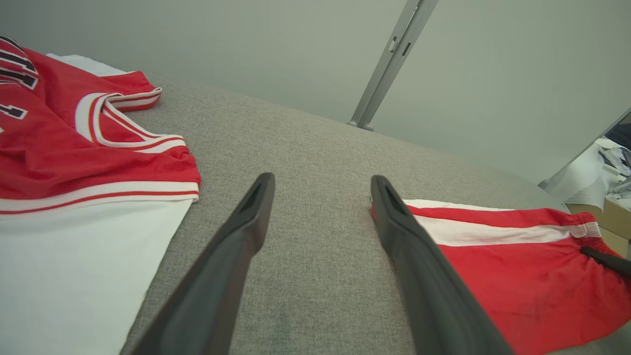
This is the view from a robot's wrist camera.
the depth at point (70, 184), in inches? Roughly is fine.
6in
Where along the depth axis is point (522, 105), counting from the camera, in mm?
731mm
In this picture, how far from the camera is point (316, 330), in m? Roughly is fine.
0.16m
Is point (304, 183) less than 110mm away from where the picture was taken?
no
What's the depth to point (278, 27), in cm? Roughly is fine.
50cm
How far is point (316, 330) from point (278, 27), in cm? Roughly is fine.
55cm
